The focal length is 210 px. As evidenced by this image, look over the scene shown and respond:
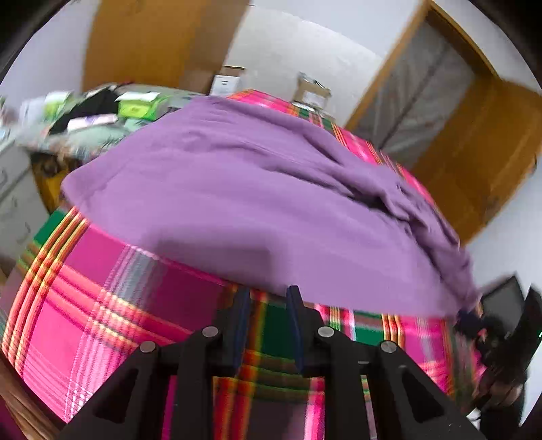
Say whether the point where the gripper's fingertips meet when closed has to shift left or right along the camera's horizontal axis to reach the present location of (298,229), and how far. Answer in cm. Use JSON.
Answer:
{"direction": "right", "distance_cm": 2.6}

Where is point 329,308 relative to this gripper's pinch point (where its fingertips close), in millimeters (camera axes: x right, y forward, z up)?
(48, 21, -22)

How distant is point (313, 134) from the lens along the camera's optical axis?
1.048ft

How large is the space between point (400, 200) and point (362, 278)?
16.2 cm

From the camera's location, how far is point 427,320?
0.18 m

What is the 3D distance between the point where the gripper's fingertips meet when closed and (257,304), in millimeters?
13

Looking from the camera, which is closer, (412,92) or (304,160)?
(304,160)

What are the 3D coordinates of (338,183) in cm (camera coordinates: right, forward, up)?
(8.0, 22.6, 6.1)

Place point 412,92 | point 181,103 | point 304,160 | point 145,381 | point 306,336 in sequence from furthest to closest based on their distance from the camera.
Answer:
point 412,92
point 181,103
point 304,160
point 306,336
point 145,381

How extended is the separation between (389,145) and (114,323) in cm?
202.8

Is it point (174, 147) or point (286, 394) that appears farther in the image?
point (174, 147)

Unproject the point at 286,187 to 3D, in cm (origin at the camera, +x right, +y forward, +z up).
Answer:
(1.8, 20.5, 4.9)

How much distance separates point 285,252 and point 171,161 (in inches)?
5.21

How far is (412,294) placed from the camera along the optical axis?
19.7 centimetres

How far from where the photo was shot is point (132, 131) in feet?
1.29

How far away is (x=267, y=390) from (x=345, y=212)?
18.9cm

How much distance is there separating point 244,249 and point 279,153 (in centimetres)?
13.1

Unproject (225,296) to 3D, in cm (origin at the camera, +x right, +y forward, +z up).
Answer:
(-2.8, 12.8, -3.9)

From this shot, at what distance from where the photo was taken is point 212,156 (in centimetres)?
20.0

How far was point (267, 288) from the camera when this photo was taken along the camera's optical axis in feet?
0.47

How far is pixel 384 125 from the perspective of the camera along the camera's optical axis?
1389 mm

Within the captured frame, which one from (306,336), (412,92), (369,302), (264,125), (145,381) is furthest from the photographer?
(412,92)

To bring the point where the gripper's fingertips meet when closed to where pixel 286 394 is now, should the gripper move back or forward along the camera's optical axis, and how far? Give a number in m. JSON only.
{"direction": "back", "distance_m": 0.031}

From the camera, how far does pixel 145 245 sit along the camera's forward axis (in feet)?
0.41

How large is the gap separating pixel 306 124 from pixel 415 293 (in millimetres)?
311

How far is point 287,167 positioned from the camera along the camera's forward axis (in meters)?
0.22
